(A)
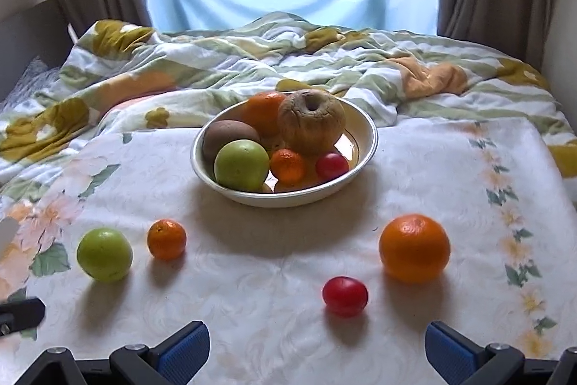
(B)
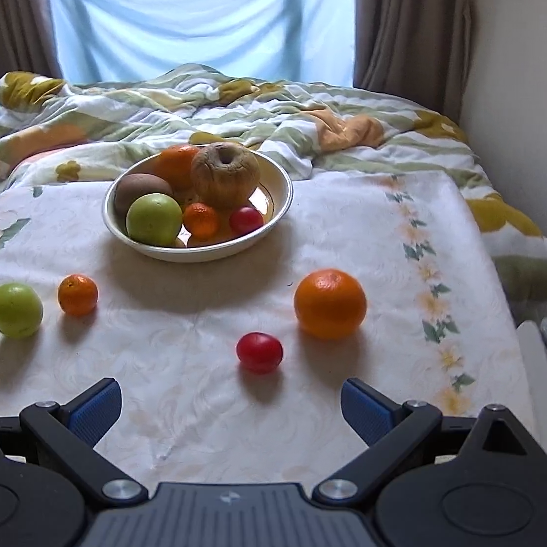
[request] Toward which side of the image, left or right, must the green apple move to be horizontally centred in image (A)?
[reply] right
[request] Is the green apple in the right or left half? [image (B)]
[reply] left
